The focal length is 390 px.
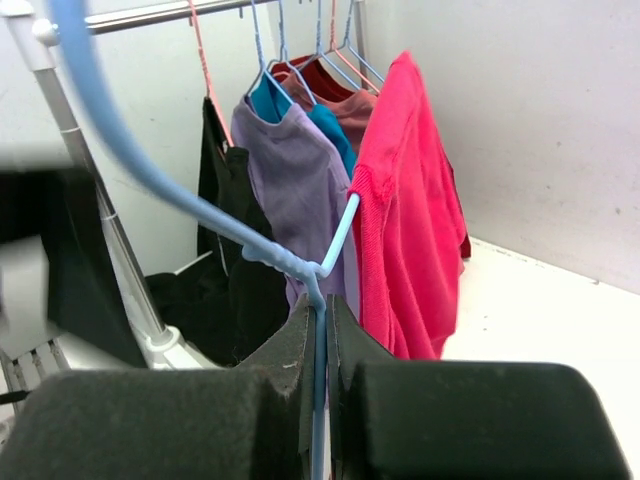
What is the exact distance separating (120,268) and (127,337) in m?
0.394

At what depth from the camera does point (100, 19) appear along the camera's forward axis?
42.4 centimetres

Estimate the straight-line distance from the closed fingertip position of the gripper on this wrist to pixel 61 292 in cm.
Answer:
15.5

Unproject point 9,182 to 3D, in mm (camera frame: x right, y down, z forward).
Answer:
(-143, -27, 177)

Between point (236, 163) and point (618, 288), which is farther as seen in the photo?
point (618, 288)

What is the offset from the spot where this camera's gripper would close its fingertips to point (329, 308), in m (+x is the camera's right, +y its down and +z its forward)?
(0.003, -0.002, -0.021)

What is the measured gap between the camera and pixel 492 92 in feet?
2.054

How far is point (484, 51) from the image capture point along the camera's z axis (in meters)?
0.605

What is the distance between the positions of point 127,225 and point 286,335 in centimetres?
85.3

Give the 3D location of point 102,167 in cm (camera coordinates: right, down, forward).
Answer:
(-44.5, -15.0, 77.9)

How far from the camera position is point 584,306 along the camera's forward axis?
0.604 m

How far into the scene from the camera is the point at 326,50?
2.191 ft

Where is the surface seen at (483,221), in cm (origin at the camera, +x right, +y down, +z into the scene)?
(30.4, -4.1, 75.2)

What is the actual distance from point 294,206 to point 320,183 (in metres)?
0.092

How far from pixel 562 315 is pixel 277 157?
49.7 cm

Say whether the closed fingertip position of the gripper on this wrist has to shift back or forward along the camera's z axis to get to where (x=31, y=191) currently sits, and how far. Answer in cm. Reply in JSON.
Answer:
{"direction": "forward", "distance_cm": 3.9}

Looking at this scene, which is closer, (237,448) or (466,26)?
(237,448)

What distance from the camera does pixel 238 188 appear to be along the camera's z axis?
0.454 m

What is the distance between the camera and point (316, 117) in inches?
20.35

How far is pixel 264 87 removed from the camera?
26.07 inches

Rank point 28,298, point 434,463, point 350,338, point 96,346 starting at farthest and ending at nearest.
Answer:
point 28,298, point 96,346, point 350,338, point 434,463

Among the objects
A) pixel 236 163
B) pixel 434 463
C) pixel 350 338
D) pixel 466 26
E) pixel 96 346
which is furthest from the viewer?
pixel 466 26

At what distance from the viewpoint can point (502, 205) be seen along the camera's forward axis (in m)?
0.707

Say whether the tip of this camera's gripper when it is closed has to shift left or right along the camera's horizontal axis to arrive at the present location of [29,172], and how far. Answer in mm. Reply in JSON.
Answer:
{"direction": "left", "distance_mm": 138}

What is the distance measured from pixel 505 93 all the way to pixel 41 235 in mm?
637

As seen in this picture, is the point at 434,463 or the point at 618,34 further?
the point at 618,34

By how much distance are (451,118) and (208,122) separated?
16.43 inches
